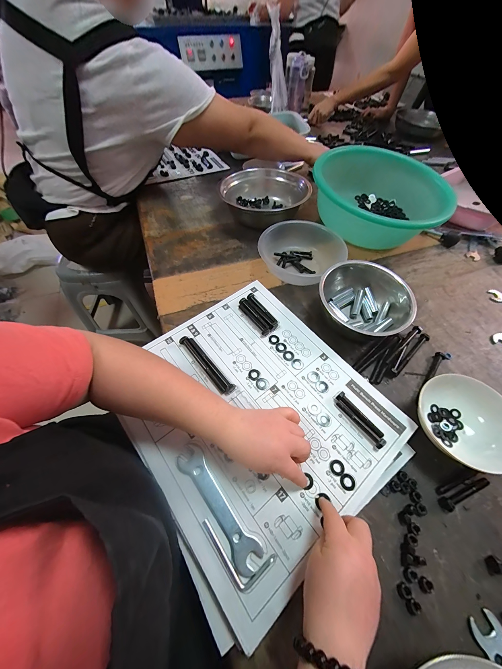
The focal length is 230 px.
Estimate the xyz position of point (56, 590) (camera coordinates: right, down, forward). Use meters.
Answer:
(-0.125, 0.164, 0.149)

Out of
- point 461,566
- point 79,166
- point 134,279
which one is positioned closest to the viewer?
point 461,566

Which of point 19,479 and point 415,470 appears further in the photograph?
point 415,470

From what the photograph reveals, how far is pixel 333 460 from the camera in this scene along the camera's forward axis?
323 mm

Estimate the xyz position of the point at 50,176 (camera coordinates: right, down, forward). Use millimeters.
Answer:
(-582, -461, 678)

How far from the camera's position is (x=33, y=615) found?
0.455 feet

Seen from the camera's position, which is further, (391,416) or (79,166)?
(79,166)

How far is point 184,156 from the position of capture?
0.95 m

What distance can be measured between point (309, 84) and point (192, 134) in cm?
100.2

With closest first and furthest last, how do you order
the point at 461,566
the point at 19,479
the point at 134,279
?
1. the point at 19,479
2. the point at 461,566
3. the point at 134,279

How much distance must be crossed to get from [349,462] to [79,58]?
0.93 meters

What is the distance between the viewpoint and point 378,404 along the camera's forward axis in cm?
36.9

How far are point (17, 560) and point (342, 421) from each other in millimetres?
349

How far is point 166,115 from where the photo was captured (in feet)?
1.95

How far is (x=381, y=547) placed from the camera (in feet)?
0.96

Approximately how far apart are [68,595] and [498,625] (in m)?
0.44

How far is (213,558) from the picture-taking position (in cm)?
26.2

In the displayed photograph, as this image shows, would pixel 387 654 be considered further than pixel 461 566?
No

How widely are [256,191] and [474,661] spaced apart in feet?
2.95

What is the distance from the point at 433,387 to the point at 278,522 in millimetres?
314

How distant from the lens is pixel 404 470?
0.34 m

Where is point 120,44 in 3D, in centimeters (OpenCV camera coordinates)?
(-27.0, -60.1, 48.2)

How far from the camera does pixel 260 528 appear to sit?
279 millimetres
